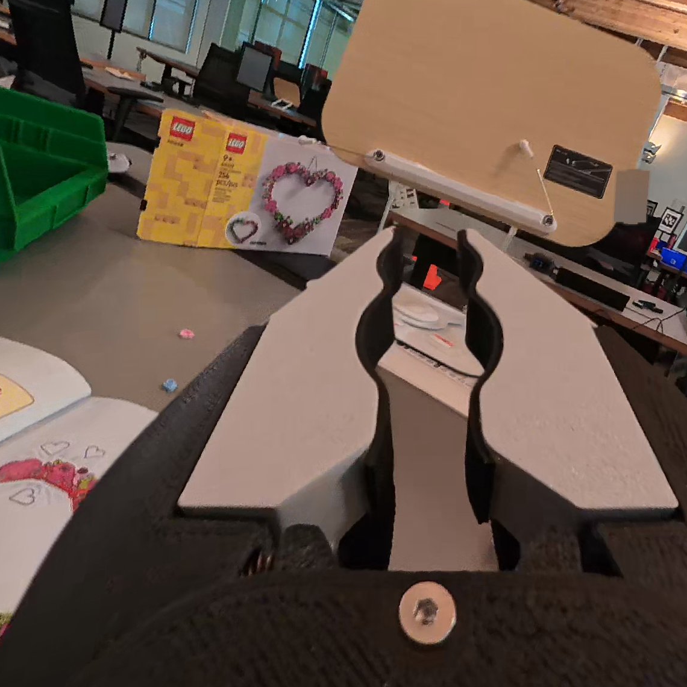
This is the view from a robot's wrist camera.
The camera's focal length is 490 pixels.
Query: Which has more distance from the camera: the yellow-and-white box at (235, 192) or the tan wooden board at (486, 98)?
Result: The yellow-and-white box is further.
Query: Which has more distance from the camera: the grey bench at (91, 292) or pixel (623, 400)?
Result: The grey bench at (91, 292) is further.
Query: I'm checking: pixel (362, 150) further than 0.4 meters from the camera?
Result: yes
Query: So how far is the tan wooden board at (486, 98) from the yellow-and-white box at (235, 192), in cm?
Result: They're about 29.6 centimeters apart.
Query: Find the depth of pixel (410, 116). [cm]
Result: The camera is 48.8 centimeters from pixel (410, 116).
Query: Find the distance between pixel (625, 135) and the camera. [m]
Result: It's 0.457 meters away.
